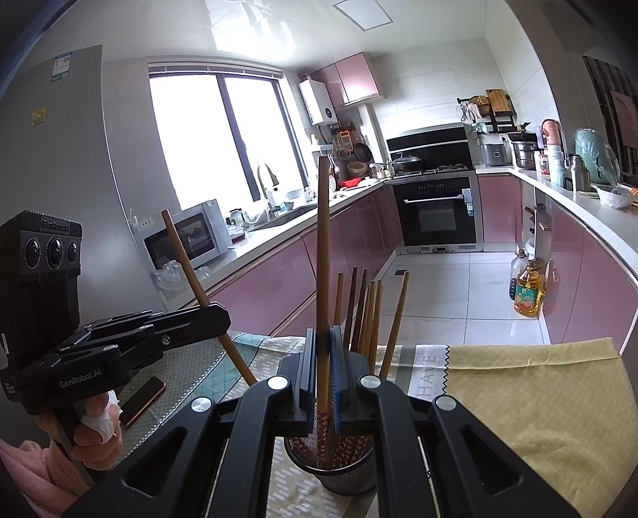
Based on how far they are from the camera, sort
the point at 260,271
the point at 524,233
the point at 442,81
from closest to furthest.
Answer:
1. the point at 260,271
2. the point at 524,233
3. the point at 442,81

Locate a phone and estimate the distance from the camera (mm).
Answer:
(144, 401), 382 mm

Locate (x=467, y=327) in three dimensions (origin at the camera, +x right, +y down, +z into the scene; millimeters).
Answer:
(901, 321, 1285)

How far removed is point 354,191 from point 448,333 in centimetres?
131.8

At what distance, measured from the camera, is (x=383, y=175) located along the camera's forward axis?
96.32 inches

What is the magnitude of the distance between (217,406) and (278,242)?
1060mm

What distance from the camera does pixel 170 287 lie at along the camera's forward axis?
0.69 m

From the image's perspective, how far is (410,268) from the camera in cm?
218.8

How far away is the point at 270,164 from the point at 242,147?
0.36 metres

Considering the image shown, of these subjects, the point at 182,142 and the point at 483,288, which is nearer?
the point at 182,142

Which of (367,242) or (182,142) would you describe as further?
(367,242)

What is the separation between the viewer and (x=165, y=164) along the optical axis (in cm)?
109.0

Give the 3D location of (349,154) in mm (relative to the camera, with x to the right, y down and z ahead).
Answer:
(345, -1401, 2574)

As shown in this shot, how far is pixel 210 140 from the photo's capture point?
145.3cm

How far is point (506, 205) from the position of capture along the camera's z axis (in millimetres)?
1673

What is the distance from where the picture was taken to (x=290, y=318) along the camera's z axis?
1131 mm

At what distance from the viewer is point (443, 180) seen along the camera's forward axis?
1906mm

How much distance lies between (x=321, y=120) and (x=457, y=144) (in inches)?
56.18

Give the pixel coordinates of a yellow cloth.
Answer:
[538,399]
